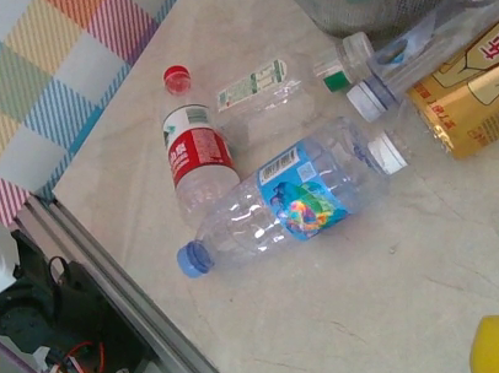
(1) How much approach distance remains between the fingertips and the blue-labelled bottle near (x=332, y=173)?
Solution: 248 millimeters
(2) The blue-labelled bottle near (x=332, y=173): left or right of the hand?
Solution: right
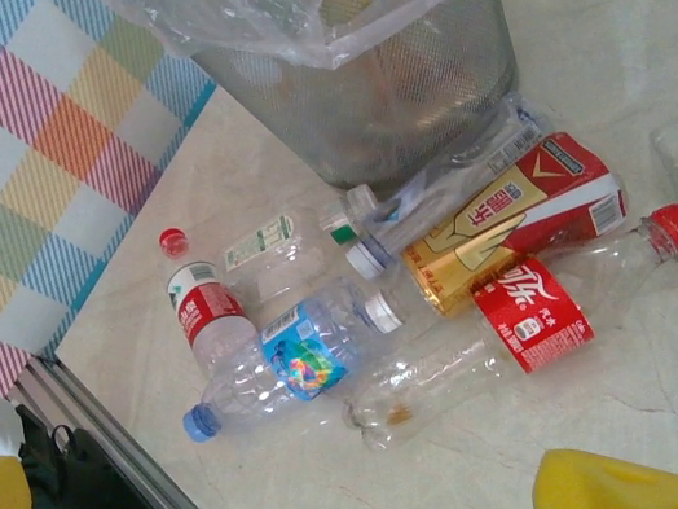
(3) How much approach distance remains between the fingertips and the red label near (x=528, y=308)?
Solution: 199 millimeters
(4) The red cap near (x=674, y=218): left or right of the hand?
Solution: right
